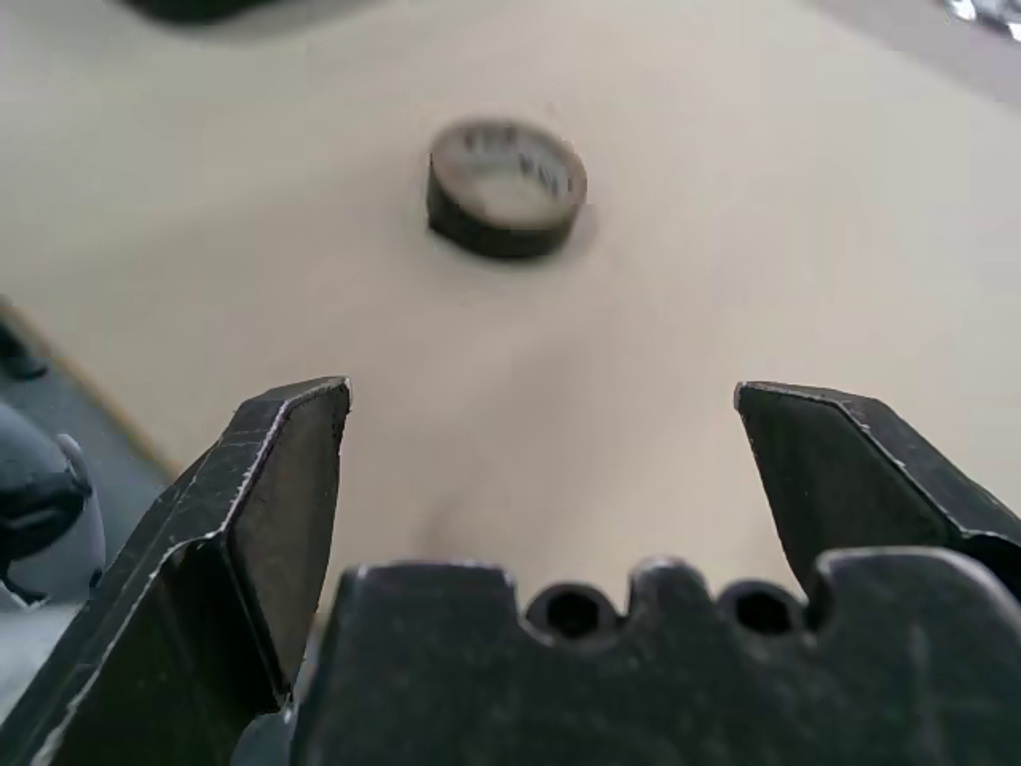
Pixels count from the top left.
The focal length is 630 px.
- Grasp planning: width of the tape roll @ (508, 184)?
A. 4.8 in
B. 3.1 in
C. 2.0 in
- C
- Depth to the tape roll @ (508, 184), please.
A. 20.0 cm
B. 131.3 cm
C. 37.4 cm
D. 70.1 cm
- A
